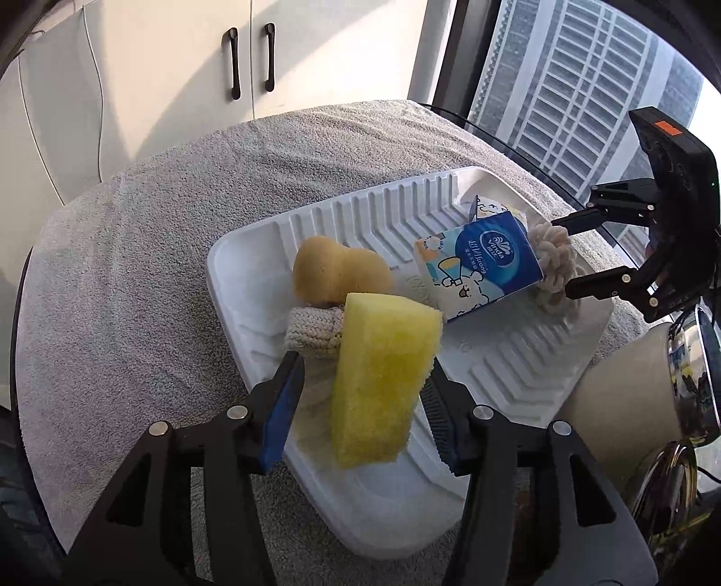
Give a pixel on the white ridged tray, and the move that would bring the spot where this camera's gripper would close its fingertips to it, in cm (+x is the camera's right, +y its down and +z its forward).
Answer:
(518, 374), offset (10.7, 2.3, 2.6)

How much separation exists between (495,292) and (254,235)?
0.497 ft

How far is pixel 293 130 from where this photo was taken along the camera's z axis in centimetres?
31.4

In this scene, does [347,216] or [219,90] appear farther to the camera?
[219,90]

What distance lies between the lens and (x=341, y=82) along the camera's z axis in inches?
17.25

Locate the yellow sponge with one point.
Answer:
(383,379)

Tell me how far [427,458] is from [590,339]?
0.148 m

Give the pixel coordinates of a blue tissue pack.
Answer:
(482, 266)

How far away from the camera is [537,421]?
112mm

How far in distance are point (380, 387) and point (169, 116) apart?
18.79 inches

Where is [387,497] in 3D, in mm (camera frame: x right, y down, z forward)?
(15, 105, 109)

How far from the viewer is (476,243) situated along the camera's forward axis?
0.158m

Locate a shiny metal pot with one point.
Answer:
(690, 374)

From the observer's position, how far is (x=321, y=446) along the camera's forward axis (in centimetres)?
12.2

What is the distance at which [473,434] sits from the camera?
6.9cm

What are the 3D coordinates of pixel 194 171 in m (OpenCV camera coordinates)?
(-0.180, -0.128, 0.248)

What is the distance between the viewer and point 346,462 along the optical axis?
0.088 m

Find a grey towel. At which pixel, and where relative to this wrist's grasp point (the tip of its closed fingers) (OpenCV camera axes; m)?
(135, 253), offset (-0.187, -0.064, 0.048)

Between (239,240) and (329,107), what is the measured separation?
34.3cm

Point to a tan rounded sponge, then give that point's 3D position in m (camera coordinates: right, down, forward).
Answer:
(338, 271), at (-0.010, -0.009, 0.146)

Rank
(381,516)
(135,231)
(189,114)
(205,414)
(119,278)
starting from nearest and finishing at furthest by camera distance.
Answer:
(381,516) → (205,414) → (119,278) → (135,231) → (189,114)

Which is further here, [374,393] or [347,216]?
[347,216]

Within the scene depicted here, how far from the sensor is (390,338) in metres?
0.080
